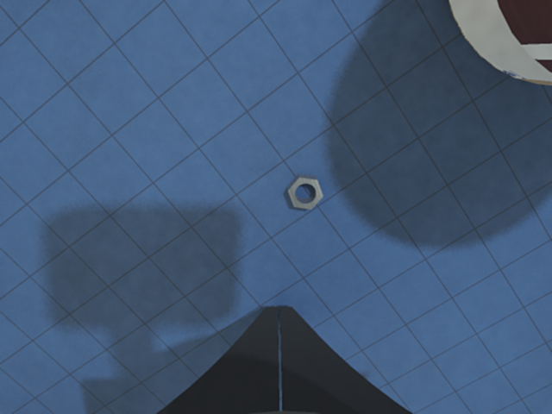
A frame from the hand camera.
Find the distance between the nut at (310, 200) and the camera. I need it in centimeters. Roughly is fine. Spell it out.

thirteen centimetres

What's the distance to the spot at (86, 91) from the camera position? I need it in centimeters. Roughly is fine. Spell it out.

thirteen centimetres

depth from camera for the spot at (156, 166)
I need it in centimeters. Roughly is fine. Spell it out.

thirteen centimetres

What's the depth of the spot at (405, 139) in this frame? I need it in centimeters. Roughly is fine. Spell it out.

thirteen centimetres

Say the depth of the spot at (521, 159). I need it in centimeters. Roughly is fine. Spell it out.

thirteen centimetres

Could you work out the distance between the spot at (86, 91) and the nut at (310, 200)? I need it in centimeters. Roughly is fine. Spell it out.

seven centimetres

How far back from the lens is the spot at (336, 65)? I need it in centimeters. Roughly is fine. Spell it out.

twelve centimetres

Depth to the spot at (522, 222), please. I need it in centimeters. Roughly is fine. Spell it out.

fourteen centimetres

